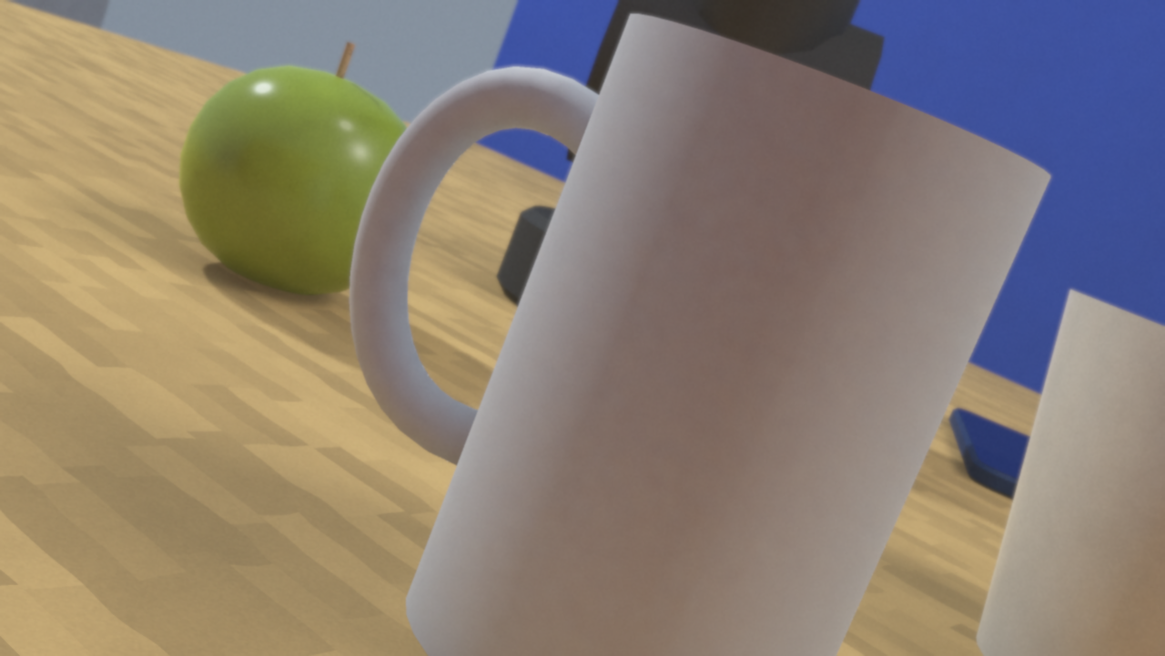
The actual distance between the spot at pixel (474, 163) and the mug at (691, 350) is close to 91.2 cm.
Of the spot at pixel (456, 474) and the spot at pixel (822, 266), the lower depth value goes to the spot at pixel (822, 266).
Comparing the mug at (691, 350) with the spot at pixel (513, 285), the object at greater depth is the spot at pixel (513, 285).
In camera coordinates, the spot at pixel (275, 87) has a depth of 34.5 cm.
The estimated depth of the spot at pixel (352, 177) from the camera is 34.2 cm.
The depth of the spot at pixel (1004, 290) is 101.3 cm.
